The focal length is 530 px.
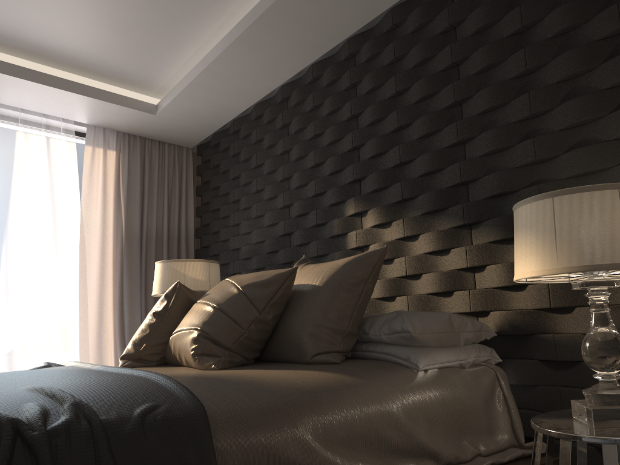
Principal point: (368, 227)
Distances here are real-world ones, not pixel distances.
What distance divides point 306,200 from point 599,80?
6.60 feet

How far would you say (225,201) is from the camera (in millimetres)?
4560

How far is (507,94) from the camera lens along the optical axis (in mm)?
2327

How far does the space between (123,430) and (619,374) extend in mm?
1287

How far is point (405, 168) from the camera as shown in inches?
112

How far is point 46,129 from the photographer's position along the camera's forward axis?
14.0ft

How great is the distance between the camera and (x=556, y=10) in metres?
2.15

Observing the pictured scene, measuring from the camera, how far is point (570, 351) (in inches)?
78.8

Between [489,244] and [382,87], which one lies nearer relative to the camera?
[489,244]

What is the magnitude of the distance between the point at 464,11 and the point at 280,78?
1633 millimetres

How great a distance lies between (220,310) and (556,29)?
5.80 ft

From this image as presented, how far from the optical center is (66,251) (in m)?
4.21

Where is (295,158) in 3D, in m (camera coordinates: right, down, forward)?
(-0.50, -0.47, 3.66)

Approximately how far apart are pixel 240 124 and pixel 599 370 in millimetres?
3613

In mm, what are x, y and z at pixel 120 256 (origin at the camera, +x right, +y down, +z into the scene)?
(-2063, 243, 4423)

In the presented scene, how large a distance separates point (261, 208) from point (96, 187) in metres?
1.54

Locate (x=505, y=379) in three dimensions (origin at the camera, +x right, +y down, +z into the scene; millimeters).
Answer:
(549, 609, 2133)

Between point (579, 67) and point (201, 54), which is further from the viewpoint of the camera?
point (201, 54)

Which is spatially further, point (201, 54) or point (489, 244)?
point (201, 54)

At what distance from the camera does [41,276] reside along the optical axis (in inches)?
159

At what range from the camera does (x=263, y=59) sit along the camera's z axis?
3.50 m

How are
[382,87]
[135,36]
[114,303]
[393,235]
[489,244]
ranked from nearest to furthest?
[489,244] → [393,235] → [382,87] → [135,36] → [114,303]

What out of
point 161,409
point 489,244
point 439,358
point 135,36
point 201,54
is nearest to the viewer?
point 161,409
